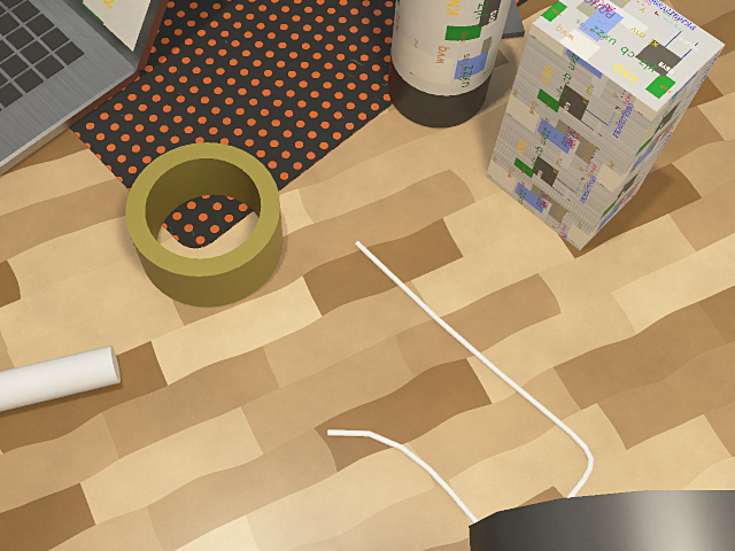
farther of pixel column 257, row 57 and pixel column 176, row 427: pixel column 257, row 57
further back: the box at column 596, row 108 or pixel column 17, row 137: pixel column 17, row 137
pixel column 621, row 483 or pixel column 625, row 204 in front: pixel column 621, row 483
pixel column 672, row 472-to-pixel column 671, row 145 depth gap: 4.3 inches
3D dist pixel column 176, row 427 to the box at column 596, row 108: 12.7 inches
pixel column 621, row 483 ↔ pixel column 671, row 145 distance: 10.4 inches
